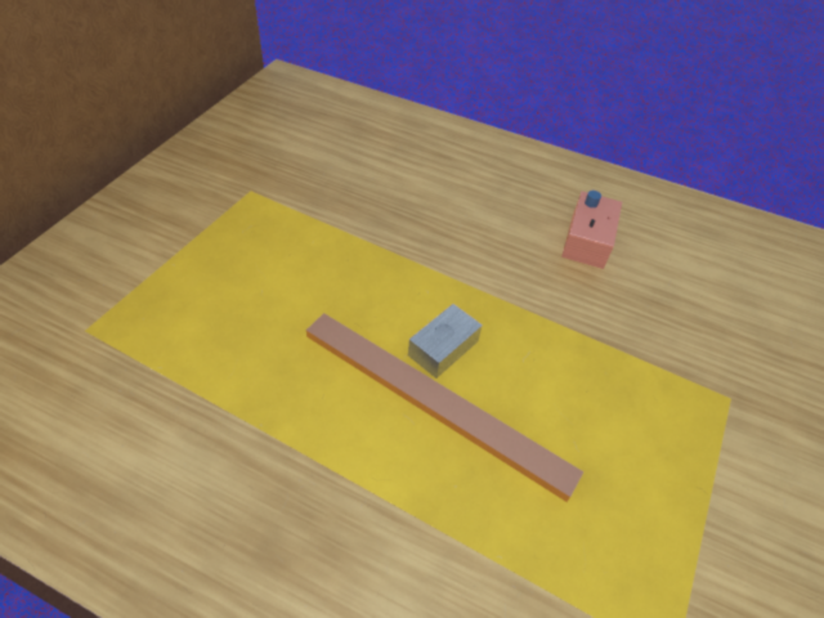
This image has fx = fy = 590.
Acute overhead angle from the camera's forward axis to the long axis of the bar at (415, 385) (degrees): 60
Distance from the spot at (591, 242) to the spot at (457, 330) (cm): 20.7
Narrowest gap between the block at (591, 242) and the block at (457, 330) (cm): 17.1
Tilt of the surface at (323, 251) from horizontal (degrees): 0
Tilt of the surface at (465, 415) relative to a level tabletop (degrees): 0
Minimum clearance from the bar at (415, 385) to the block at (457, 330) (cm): 1.0
